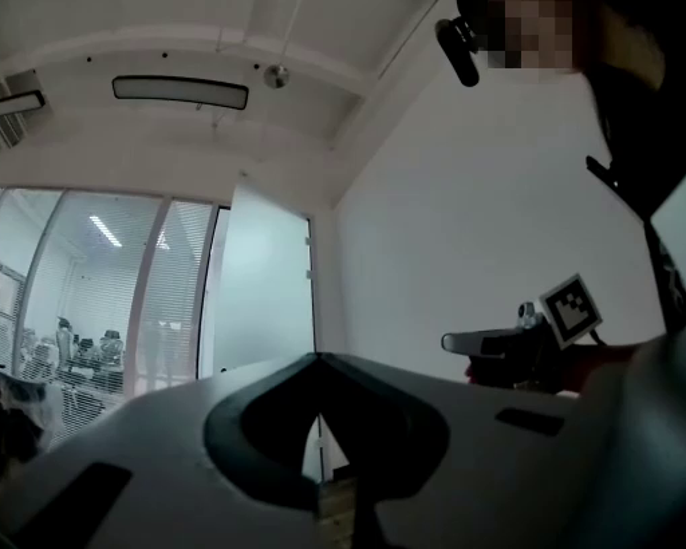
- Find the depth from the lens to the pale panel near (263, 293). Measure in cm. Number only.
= 121
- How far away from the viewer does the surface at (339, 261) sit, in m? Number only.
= 1.88
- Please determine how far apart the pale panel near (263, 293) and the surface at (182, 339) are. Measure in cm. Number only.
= 69
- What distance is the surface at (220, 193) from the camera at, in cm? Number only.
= 156
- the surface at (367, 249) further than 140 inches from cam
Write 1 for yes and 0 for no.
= 0
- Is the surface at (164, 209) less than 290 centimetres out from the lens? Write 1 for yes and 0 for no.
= 1
